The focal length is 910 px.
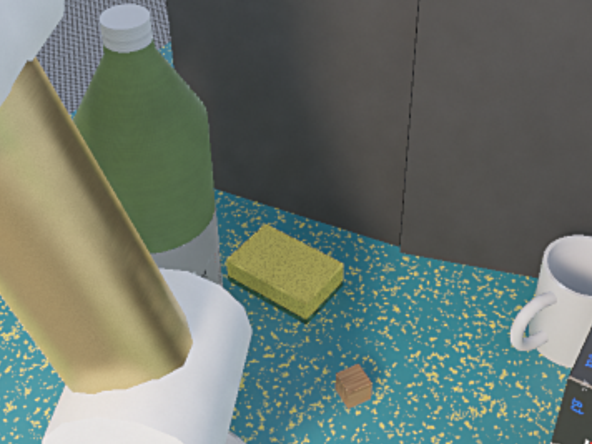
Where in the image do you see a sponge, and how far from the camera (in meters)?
[285, 273], 0.771 meters

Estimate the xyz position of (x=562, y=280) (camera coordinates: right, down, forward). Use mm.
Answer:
(219, 47, 755)

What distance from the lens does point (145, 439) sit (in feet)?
1.57

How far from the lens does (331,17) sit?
0.70 m

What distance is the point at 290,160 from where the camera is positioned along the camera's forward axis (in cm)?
82.0

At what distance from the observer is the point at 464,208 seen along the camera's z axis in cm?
76.5

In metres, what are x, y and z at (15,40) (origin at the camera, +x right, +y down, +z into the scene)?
(-0.117, -0.076, 0.374)

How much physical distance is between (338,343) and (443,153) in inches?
6.91

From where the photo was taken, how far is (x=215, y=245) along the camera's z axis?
653 millimetres

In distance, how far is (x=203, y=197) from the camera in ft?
2.00

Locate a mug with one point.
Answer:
[562, 306]

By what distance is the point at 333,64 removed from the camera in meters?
0.73

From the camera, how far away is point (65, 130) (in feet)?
1.37

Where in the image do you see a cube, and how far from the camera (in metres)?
(353,386), 0.697 metres
